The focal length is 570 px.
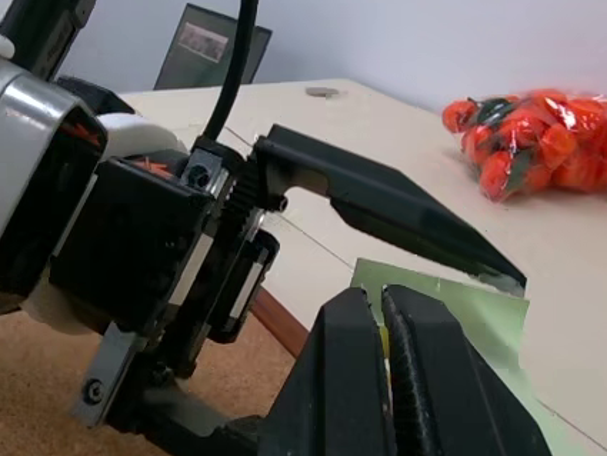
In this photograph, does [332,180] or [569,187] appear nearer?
[332,180]

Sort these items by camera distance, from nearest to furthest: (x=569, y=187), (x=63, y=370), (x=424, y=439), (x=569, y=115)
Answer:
(x=424, y=439) < (x=63, y=370) < (x=569, y=115) < (x=569, y=187)

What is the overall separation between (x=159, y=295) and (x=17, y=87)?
0.163 ft

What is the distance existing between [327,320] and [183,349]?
0.335ft

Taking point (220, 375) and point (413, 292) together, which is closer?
point (413, 292)

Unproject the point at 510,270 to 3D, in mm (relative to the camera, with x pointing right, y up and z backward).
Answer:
(47, -10, -125)

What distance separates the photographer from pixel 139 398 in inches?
5.75

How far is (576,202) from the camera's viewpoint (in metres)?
0.54

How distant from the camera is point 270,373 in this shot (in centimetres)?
27.0

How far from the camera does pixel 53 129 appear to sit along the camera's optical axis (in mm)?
100

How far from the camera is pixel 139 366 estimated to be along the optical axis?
0.14 metres

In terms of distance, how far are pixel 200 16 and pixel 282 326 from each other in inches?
37.66

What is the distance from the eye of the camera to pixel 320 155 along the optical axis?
0.15m

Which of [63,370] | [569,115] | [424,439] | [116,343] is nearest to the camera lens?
[424,439]

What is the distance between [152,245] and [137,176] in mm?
15

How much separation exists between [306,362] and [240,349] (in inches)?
8.60

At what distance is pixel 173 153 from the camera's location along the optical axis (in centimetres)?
15.5

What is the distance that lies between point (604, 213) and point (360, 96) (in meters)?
0.43

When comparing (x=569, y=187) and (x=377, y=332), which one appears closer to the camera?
(x=377, y=332)

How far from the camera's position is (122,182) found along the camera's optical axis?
0.386 ft

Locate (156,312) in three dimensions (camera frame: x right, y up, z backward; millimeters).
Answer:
(-33, -19, -126)

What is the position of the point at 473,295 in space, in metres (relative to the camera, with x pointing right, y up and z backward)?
(0.038, -0.015, -0.123)

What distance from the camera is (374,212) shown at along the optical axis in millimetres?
132
